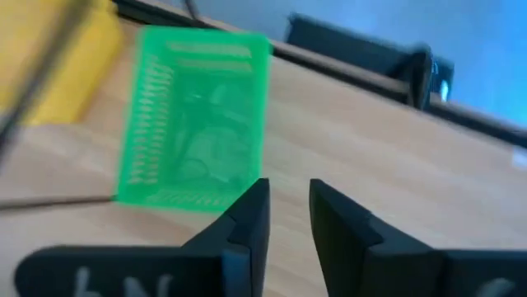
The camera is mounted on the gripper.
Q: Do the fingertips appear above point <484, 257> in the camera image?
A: Yes.
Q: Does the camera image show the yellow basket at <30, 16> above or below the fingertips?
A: Above.
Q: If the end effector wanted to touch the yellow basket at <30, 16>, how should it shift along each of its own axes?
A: Left by 11.5 inches, up by 3.7 inches and forward by 10.3 inches.
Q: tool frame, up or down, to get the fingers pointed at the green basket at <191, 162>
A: Down.
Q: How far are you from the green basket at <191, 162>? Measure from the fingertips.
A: 7.9 inches.
